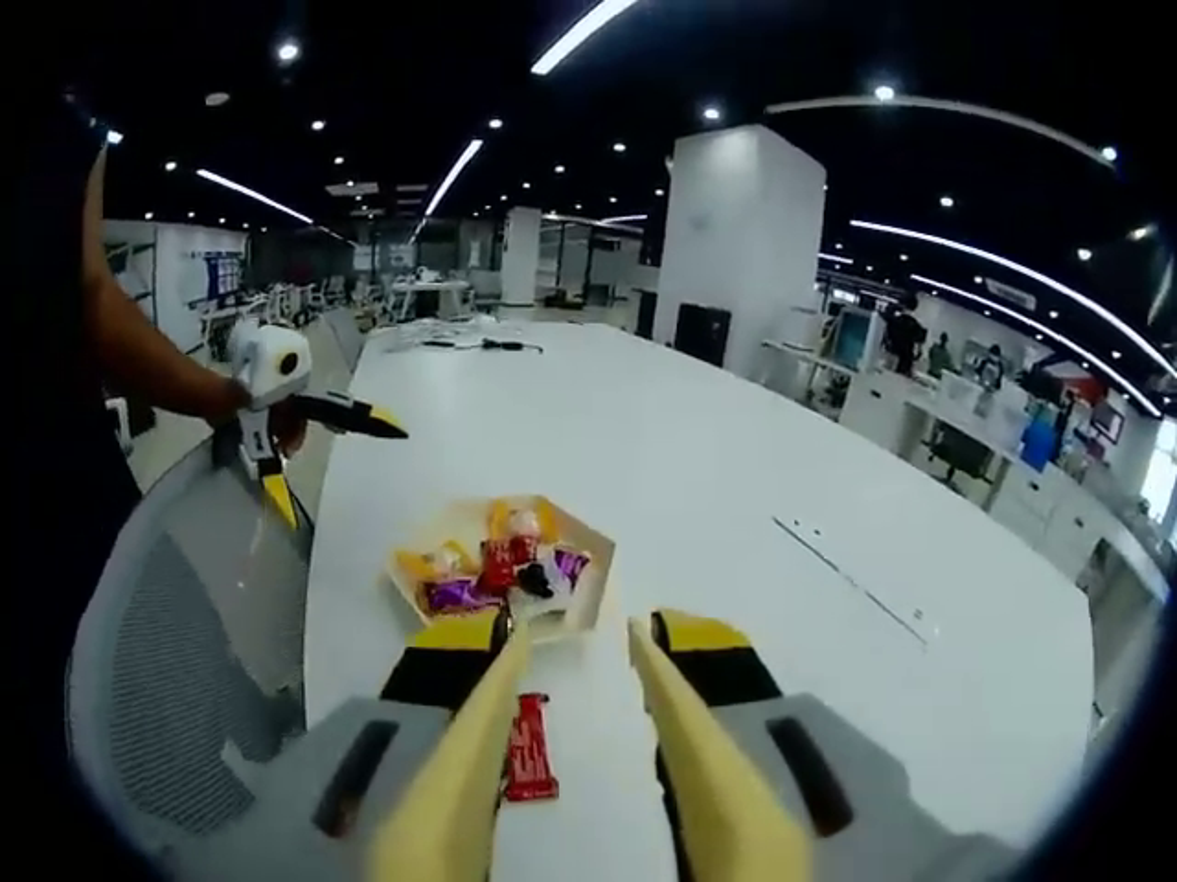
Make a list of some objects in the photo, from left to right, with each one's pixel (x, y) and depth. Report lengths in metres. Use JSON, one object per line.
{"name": "gray mesh chair", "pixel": [342, 322], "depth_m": 1.075}
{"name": "yellow wrapped candy", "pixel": [449, 559], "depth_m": 0.346}
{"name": "purple wrapped candy", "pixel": [460, 594], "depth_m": 0.310}
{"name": "hexagonal tray", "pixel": [464, 522], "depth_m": 0.414}
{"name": "red candy bar", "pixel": [497, 577], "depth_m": 0.318}
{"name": "white pillar", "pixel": [523, 236], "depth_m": 5.554}
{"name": "red candy bar", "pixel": [523, 548], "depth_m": 0.379}
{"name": "red candy bar", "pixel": [528, 772], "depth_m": 0.182}
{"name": "yellow wrapped candy", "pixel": [539, 520], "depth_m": 0.417}
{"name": "purple wrapped candy", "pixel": [569, 563], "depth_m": 0.362}
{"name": "white pillar", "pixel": [745, 206], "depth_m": 2.387}
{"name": "white cabinet", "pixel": [874, 407], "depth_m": 1.795}

